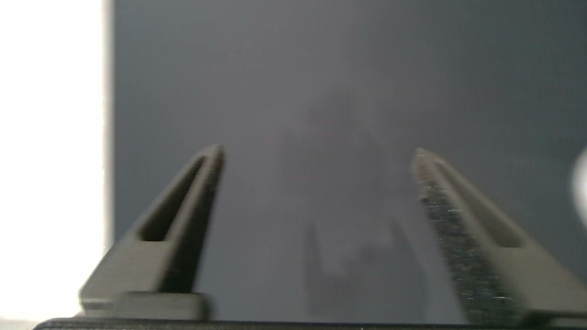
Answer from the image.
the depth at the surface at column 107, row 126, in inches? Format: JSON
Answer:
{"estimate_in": 15.7}
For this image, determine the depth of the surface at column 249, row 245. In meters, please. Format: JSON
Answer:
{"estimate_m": 0.336}
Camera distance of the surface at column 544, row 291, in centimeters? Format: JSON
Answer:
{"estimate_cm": 6.6}
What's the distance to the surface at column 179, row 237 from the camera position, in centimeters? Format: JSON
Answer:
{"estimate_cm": 7.8}
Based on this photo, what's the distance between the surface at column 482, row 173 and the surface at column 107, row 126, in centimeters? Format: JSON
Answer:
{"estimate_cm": 45.3}
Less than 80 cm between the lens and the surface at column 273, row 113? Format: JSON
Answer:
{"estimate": true}
